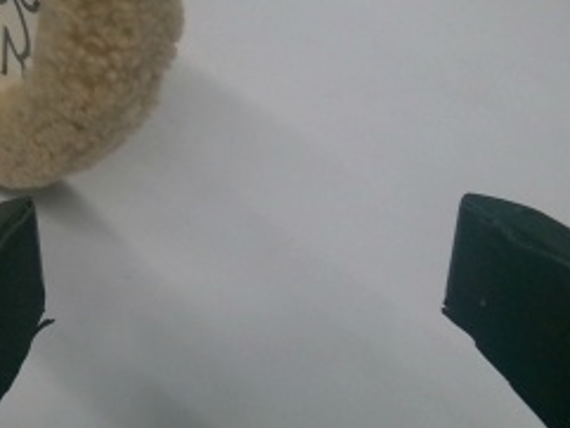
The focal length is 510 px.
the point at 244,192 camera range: 19 centimetres
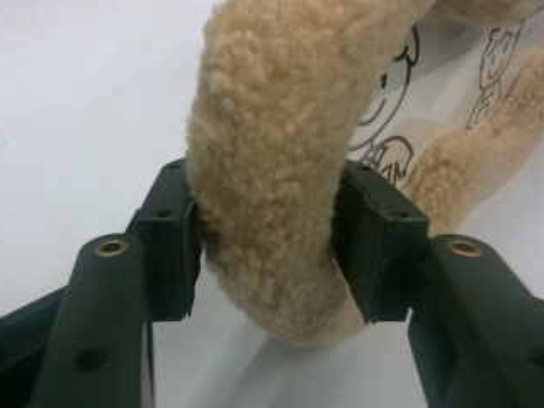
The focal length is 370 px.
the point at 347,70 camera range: 8 centimetres
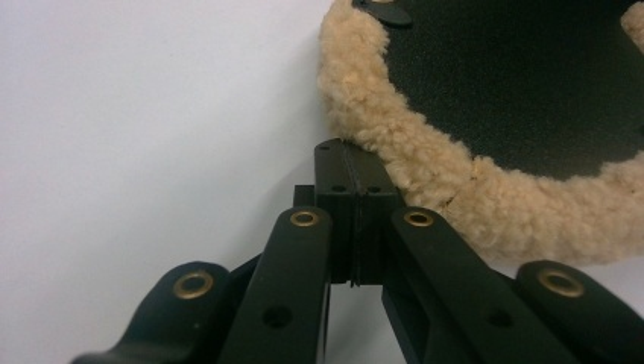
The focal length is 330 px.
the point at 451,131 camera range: 11 centimetres
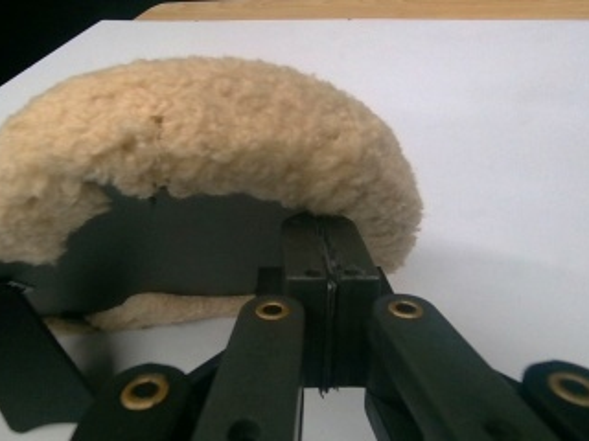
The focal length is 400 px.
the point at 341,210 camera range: 10 centimetres
